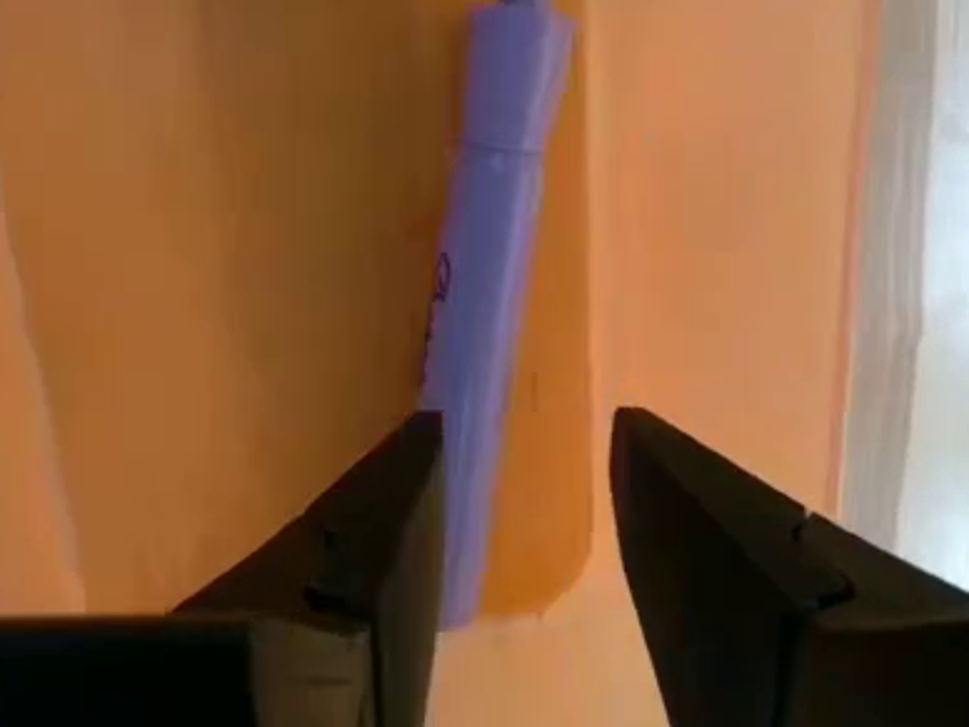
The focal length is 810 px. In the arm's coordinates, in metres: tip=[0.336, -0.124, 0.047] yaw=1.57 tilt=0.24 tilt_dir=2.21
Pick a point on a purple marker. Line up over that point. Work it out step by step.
Purple marker: at (483, 281)
Spot straight below the gripper: (480, 363)
Gap right in the image ≈ 0.000 m
Gap up in the image ≈ 0.015 m
Image right, in the arm's axes = (cos(yaw), sin(yaw)) = (cos(1.57), sin(1.57)) = (0.001, 1.000)
Image up, in the arm's axes = (-sin(yaw), cos(yaw)) = (-1.000, 0.001)
Move = gap right * image right + gap up * image up = 0.000 * (0.001, 1.000) + 0.015 * (-1.000, 0.001) = (-0.015, 0.000) m
New position = tip + move = (0.336, -0.124) + (-0.015, 0.000) = (0.321, -0.124) m
Distance to move = sqrt((-0.015)^2 + 0.000^2) = 0.015 m
Lined up already (within 0.02 m)? 0.015 < 0.02, so yes
